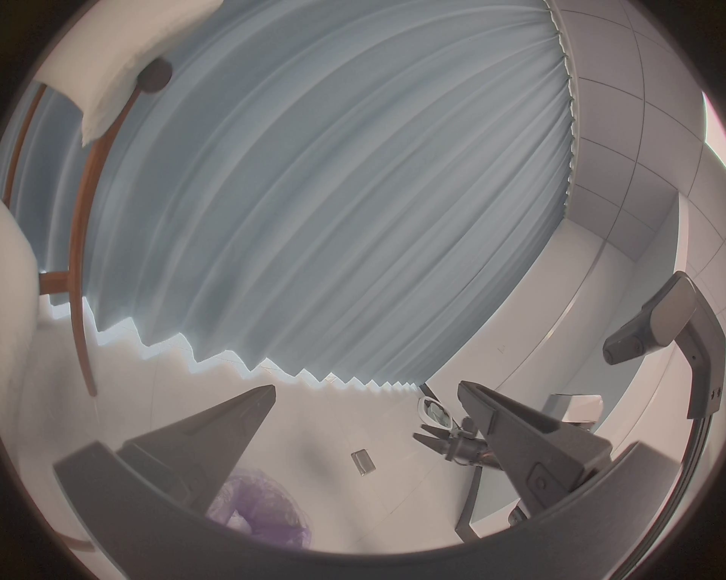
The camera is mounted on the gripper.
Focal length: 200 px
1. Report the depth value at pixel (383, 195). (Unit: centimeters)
60 cm
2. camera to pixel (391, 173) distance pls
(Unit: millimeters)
588 mm
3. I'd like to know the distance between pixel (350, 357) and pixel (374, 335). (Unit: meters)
0.21 m
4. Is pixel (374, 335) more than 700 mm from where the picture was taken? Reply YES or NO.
YES
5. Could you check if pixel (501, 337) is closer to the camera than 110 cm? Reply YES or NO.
NO
